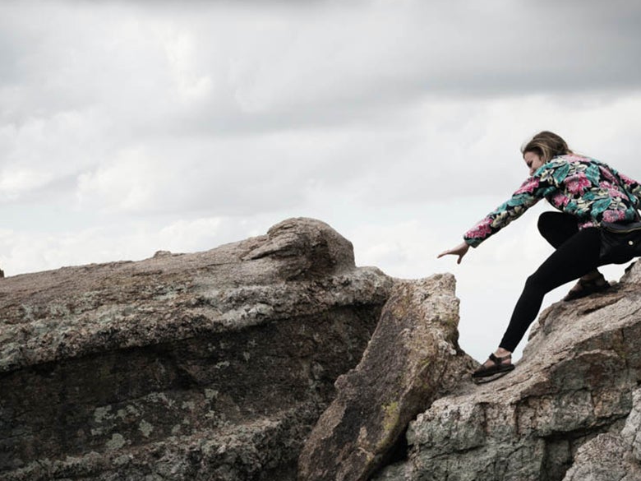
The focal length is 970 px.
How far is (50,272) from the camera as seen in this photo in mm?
13820

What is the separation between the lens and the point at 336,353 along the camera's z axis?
1249cm

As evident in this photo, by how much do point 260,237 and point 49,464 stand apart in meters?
4.09

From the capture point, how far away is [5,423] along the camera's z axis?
1102 cm

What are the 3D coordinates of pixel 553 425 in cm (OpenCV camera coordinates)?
(242, 192, 1002)

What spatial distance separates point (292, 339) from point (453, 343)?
6.52ft

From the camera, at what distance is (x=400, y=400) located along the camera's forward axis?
1082 centimetres

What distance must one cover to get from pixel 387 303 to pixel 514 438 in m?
2.81

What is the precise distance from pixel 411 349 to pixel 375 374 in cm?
54

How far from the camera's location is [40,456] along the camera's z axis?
432 inches

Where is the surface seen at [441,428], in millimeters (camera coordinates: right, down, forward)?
(1309, 2032, 10480)

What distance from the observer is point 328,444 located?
1127 cm

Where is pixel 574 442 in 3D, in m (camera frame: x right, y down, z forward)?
(2.64, 2.10, 10.02)

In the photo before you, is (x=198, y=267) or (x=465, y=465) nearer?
(x=465, y=465)

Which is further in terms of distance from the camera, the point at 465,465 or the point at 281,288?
the point at 281,288

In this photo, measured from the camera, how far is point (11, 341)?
11.2 m

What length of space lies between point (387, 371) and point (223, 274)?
2459 mm

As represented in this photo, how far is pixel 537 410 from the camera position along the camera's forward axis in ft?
33.3

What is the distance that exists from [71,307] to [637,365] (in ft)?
21.2

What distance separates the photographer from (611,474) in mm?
9302
